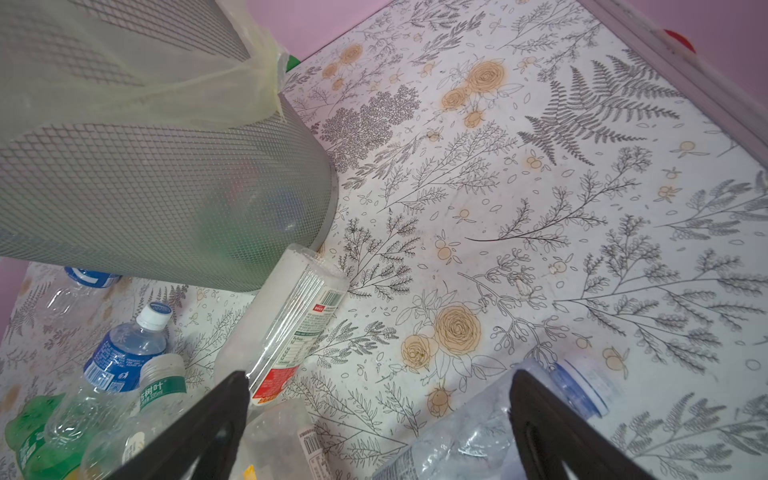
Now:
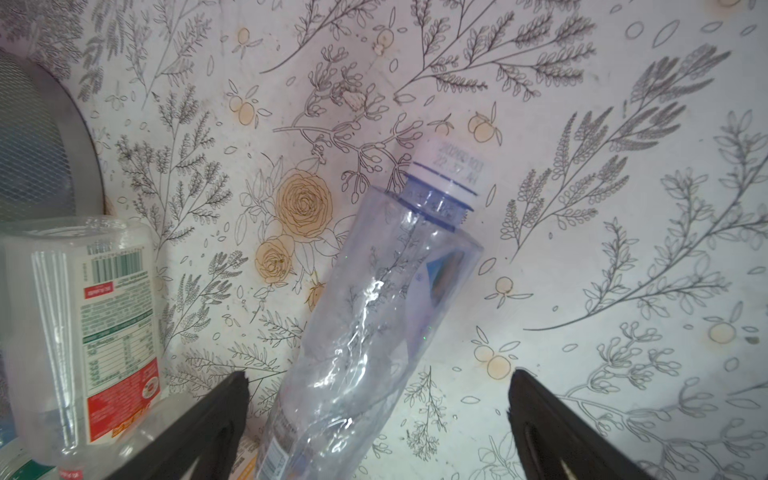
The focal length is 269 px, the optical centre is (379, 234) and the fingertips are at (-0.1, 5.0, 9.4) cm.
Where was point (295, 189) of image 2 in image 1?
[455, 315]
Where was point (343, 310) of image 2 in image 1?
[459, 420]
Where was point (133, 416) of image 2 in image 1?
[271, 396]
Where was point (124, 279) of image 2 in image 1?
[328, 307]
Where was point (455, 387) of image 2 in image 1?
out of view
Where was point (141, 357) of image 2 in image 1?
[299, 359]
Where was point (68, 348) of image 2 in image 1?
[286, 332]
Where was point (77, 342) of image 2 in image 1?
[292, 332]
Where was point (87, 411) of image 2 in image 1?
[265, 376]
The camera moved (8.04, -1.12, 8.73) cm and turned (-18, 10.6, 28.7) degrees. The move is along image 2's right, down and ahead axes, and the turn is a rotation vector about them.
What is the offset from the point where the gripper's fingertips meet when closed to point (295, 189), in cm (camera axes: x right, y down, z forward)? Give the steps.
In image 1: (455, 315)
Lens distortion: small
Corrected for the turn = (455, 315) rotated by (18, -10.6, -28.7) degrees = (411, 199)
Disparity in x = 411 - 295 = 116 px
Pixels from centre = 411 - 379 = 32 px
Depth = (focal length * move right - pixels from centre * move ahead) / disparity = (269 * 8.04 - 32 * 8.73) / 116 = (2162.76 - 279.36) / 116 = 1883.4 / 116 = 16.2 cm
Right of the camera ~ -5.1 cm
Down from the camera ~ -2.5 cm
Offset = (right, down, depth) - fingertips = (-5.1, -2.5, 16.2) - (-0.1, 5.0, 9.4) = (-5.0, -7.5, 6.8) cm
Between the fingers? no
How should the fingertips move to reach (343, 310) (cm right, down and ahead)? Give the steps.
In image 1: (459, 420)
Lens distortion: small
Corrected for the turn = (459, 420) rotated by (18, -10.6, -28.7) degrees = (449, 274)
Disparity in x = 449 - 343 = 106 px
Pixels from centre = 449 - 379 = 70 px
Depth = (focal length * move right - pixels from centre * move ahead) / disparity = (269 * 8.04 - 70 * 8.73) / 106 = (2162.76 - 611.1) / 106 = 1551.66 / 106 = 14.6 cm
Right of the camera ~ -2.0 cm
Down from the camera ~ 3.9 cm
Offset = (right, down, depth) - fingertips = (-2.0, 3.9, 14.6) - (-0.1, 5.0, 9.4) = (-1.9, -1.1, 5.2) cm
Between the fingers? no
